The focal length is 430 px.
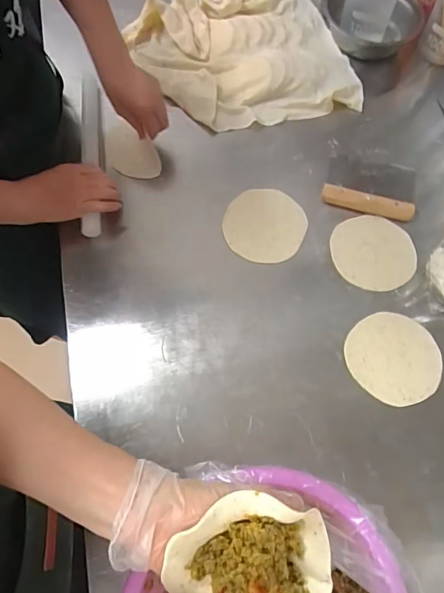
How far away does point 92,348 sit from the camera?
61.1 cm

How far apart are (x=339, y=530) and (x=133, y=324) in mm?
371

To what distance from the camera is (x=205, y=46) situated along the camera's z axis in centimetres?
79.6

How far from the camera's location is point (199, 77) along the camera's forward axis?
790mm

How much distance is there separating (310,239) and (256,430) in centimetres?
30.2

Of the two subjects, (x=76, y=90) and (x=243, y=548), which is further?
(x=76, y=90)

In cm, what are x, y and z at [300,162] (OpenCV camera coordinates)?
(13.6, -22.9, 72.5)

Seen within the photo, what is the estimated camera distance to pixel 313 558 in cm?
32.4

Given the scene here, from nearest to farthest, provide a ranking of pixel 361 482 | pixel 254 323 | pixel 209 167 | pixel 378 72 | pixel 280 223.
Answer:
1. pixel 361 482
2. pixel 254 323
3. pixel 280 223
4. pixel 209 167
5. pixel 378 72

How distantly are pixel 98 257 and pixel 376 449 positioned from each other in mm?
488

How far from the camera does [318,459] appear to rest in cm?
54.9

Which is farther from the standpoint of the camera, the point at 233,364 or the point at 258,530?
the point at 233,364

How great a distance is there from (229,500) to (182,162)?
592 mm

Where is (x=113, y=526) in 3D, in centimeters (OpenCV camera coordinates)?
(-8.0, 17.1, 32.3)

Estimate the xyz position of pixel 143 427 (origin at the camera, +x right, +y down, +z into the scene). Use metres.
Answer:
(-0.102, 0.172, 0.568)

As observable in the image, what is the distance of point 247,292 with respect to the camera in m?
0.635

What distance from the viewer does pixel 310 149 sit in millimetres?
733

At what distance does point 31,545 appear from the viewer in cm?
40.1

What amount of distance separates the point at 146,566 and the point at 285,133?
674mm

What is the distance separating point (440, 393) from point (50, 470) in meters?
0.499

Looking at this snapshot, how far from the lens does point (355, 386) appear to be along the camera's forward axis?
0.574 metres

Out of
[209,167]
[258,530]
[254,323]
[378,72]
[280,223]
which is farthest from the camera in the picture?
[378,72]

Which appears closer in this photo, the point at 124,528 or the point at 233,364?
the point at 124,528
